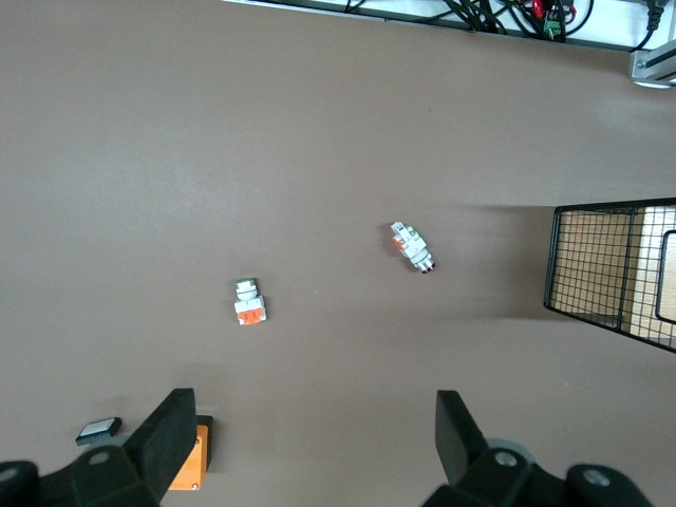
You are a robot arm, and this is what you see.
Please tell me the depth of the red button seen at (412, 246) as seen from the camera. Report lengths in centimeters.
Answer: 57.5
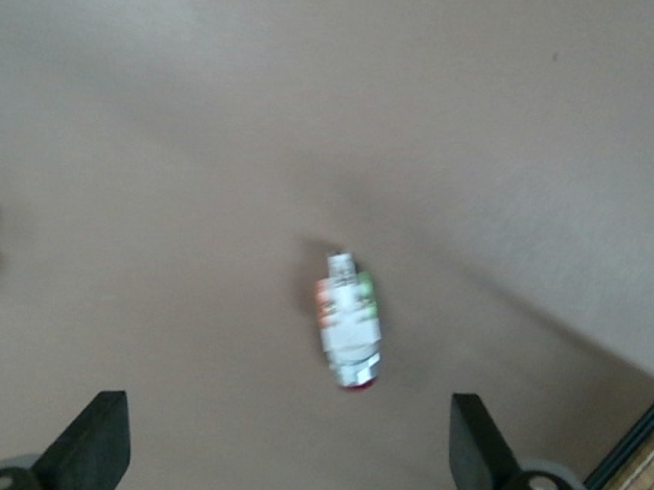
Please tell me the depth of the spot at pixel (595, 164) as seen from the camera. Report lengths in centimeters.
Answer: 34.0
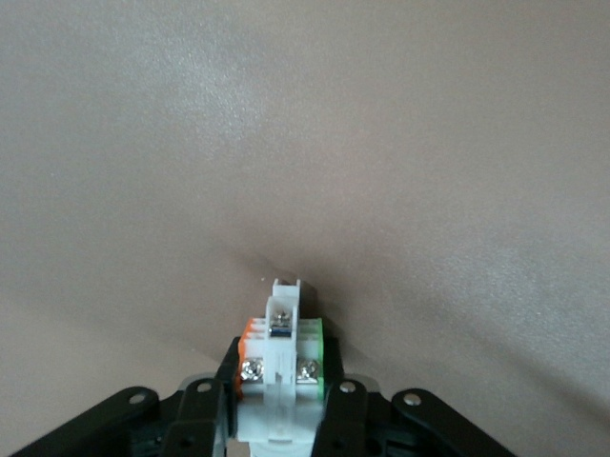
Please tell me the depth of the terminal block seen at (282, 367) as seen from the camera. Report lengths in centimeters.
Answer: 12.6
